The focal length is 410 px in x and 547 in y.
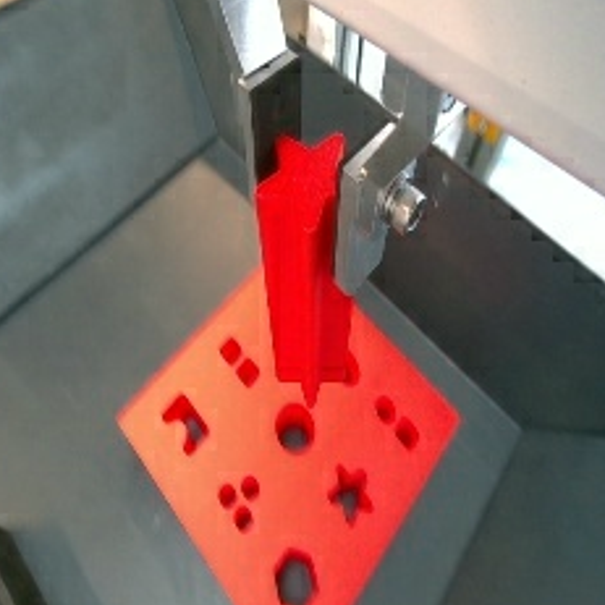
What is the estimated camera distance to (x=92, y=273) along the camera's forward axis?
494mm

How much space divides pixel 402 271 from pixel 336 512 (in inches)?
8.42

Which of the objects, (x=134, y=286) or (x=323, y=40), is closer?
(x=134, y=286)

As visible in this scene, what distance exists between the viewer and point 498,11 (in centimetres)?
6.4

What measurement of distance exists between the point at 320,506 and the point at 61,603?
24.1 cm

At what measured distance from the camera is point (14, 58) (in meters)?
0.46

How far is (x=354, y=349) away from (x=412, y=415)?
0.07 metres

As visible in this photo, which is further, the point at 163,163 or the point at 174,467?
the point at 163,163

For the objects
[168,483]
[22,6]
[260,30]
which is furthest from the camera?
[22,6]

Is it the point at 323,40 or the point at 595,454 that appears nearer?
the point at 595,454

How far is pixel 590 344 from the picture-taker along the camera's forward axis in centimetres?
34.7

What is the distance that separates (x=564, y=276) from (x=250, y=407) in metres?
0.28

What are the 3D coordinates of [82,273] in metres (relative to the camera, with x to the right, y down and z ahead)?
(-0.270, -0.027, 0.493)

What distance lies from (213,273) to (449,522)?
1.090 ft

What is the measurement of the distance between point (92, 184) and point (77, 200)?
24 mm

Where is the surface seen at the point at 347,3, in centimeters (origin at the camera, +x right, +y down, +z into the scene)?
(0.9, -4.6, 8.4)

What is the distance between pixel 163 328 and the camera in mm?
469

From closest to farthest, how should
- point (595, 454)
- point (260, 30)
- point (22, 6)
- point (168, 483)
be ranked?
point (260, 30) < point (168, 483) < point (595, 454) < point (22, 6)

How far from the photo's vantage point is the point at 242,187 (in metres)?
0.56

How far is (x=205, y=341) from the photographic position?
409 millimetres

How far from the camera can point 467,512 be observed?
40.6cm

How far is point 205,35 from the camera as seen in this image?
50.6 centimetres

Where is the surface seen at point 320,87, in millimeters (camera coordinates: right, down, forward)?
(19, -169, 428)
